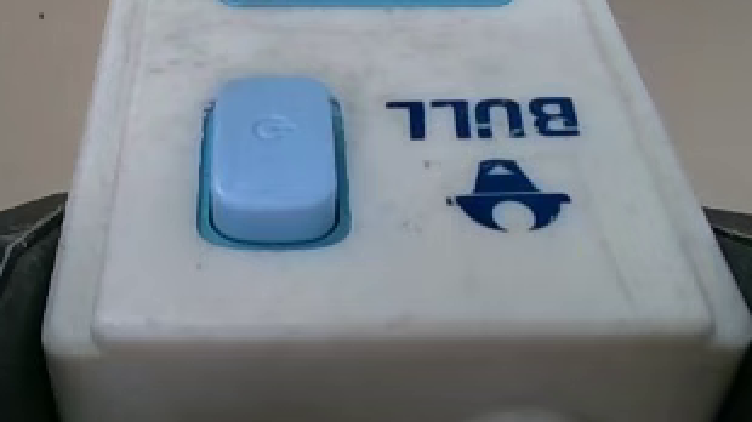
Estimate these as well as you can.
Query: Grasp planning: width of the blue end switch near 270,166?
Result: around 1.0 cm
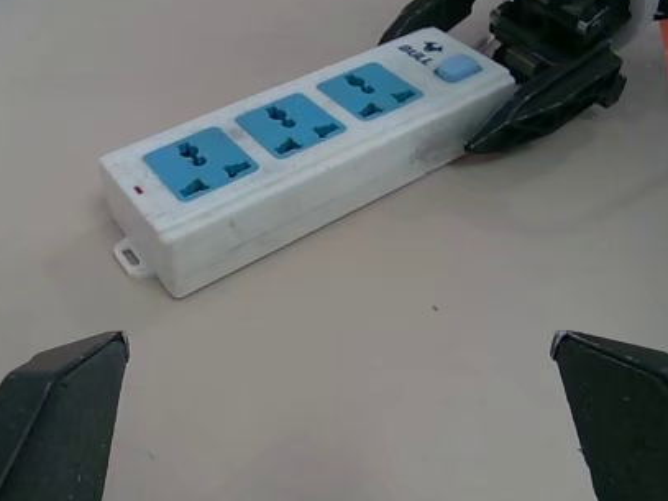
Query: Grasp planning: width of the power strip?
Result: around 6.0 cm
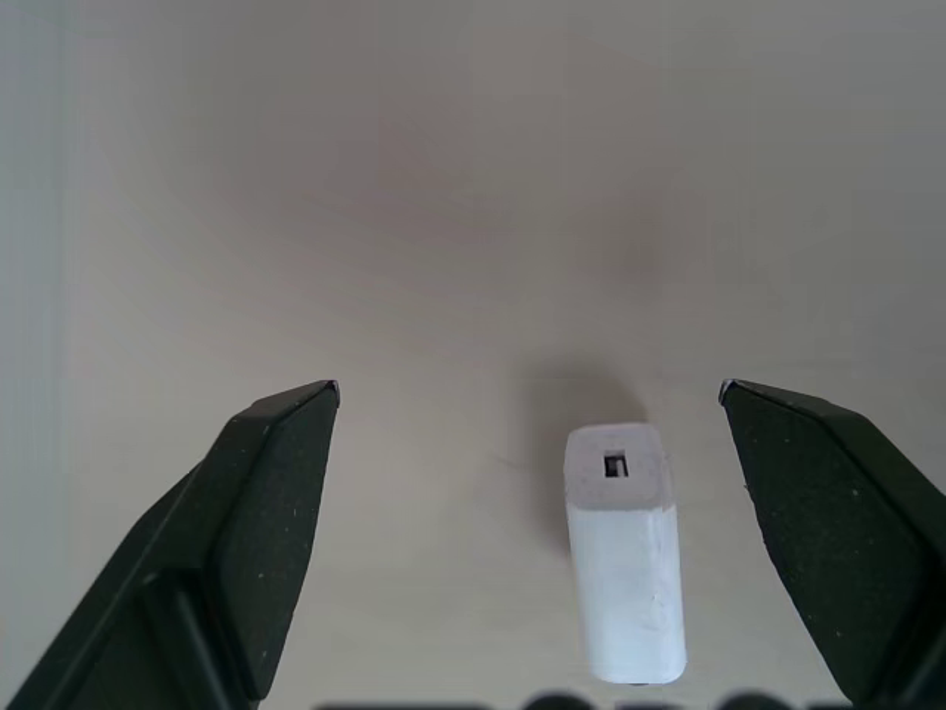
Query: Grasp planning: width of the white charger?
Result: around 2.2 cm
